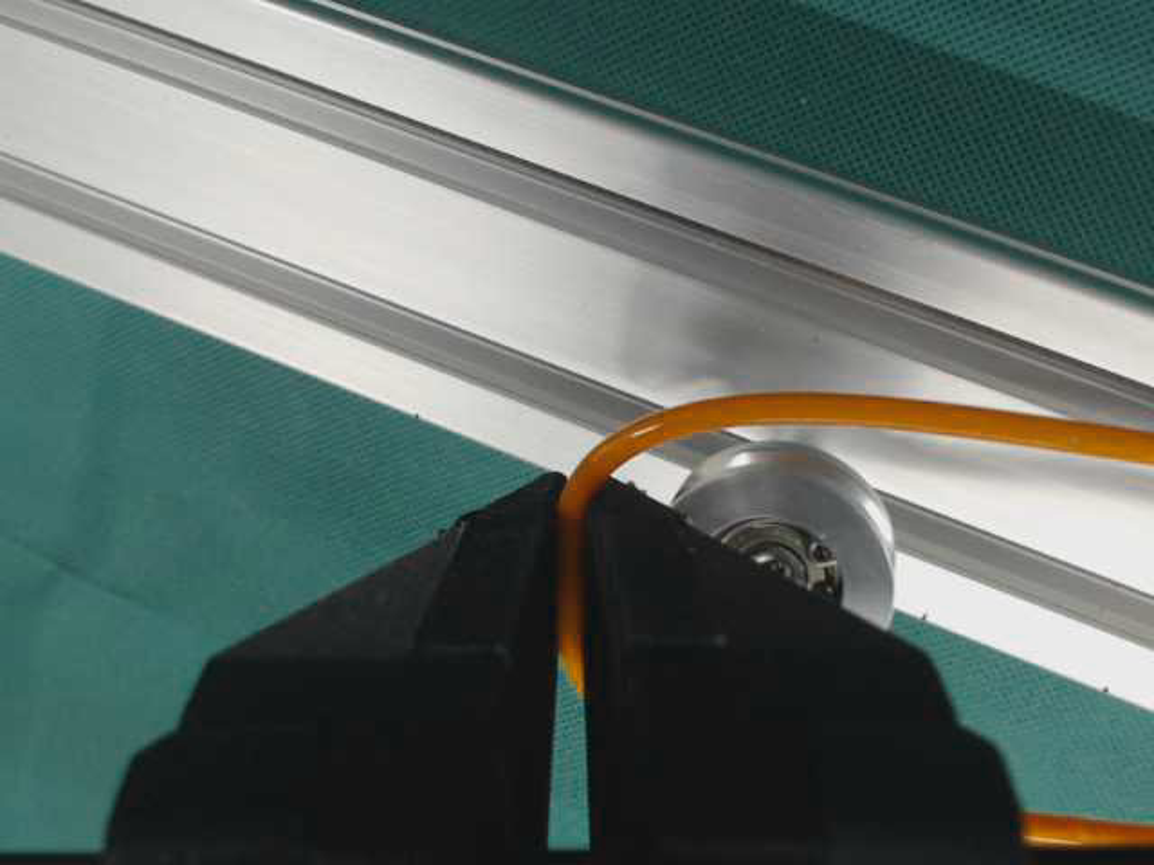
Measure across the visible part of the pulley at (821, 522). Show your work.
Real size ≈ 2.7 cm
Edge pixels: (702, 461), (894, 561)
Size in pixels = √((894 − 702)² + (561 − 461)²) = 216 px
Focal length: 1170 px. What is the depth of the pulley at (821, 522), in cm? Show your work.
Distance = focal length × real size ÷ size in pixels = 1170 × 2.7 ÷ 216 = 14.6 cm
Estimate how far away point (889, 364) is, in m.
0.168
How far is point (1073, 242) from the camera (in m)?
0.182
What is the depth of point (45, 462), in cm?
25.4
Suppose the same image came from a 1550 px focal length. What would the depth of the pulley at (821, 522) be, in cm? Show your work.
Distance = focal length × real size ÷ size in pixels = 1550 × 2.7 ÷ 216 = 19.4 cm
